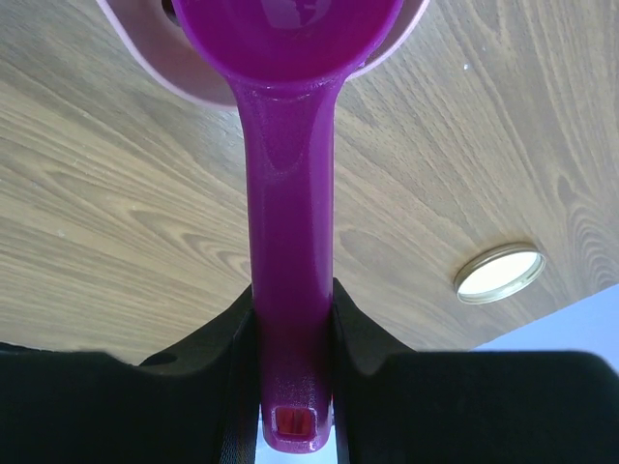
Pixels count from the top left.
(1) What's the straight-line gap from fingertip to the scoop handle, in centimetres?
Solution: The straight-line distance between the gripper tips and the scoop handle is 7.7 cm.
(2) Are the gripper and the magenta scoop aligned to within 4 cm? Return a boolean.
Solution: false
